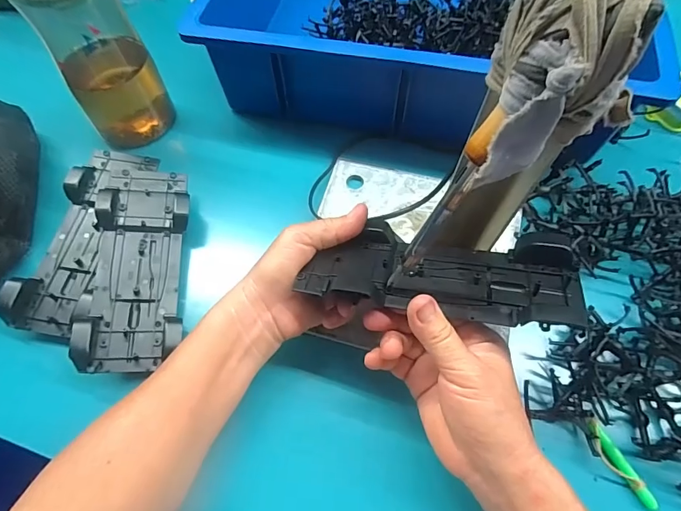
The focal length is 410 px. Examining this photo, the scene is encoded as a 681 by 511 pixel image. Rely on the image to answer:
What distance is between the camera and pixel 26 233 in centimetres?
39.0

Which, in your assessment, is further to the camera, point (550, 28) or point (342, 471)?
point (342, 471)

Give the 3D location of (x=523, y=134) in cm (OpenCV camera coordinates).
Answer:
(8.6, -5.7, 19.4)

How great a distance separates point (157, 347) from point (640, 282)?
17.10 inches

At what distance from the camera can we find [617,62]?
168mm

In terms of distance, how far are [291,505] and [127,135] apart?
0.420 m

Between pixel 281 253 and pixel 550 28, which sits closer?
pixel 550 28

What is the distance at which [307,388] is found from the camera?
345 mm

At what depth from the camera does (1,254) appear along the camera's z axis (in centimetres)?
37.1

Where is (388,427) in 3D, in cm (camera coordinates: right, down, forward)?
(3.9, 14.1, 33.6)

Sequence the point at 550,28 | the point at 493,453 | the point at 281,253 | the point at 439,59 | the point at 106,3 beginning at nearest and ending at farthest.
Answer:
the point at 550,28 → the point at 493,453 → the point at 281,253 → the point at 439,59 → the point at 106,3

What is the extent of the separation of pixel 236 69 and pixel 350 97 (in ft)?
0.409

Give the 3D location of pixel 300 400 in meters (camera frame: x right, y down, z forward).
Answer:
(-0.034, 0.122, 0.342)

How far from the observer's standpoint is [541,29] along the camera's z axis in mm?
176

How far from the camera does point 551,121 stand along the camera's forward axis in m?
0.188

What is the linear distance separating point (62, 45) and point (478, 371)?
1.579 ft

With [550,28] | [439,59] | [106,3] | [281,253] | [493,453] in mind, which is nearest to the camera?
[550,28]

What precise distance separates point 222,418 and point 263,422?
0.143ft

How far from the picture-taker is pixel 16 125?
1.364 feet

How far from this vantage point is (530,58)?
18.2 centimetres

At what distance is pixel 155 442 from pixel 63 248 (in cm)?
22.4

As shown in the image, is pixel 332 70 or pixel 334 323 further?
pixel 332 70

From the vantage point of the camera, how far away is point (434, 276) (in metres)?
0.301
